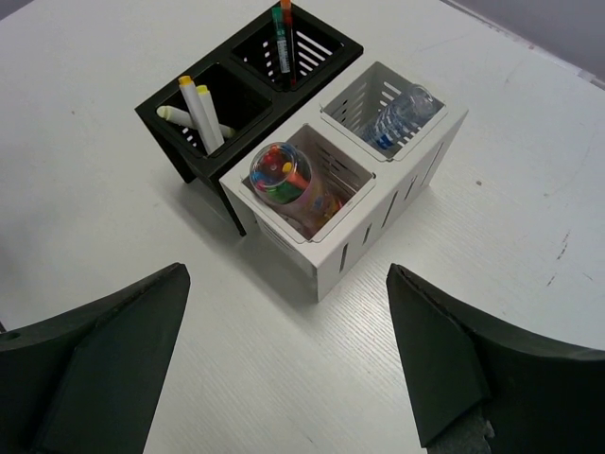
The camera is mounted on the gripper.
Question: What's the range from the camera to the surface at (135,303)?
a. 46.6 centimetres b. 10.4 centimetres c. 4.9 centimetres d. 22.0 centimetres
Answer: b.

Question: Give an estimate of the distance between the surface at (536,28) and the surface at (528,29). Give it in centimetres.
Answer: 1.0 centimetres

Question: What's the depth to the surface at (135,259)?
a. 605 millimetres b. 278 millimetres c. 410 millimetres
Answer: c.

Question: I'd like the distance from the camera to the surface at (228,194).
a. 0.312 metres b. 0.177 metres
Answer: a.

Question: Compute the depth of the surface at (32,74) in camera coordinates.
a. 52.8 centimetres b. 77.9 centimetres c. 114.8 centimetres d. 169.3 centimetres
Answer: a.

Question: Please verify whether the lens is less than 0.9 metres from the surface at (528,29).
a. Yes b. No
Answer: a.

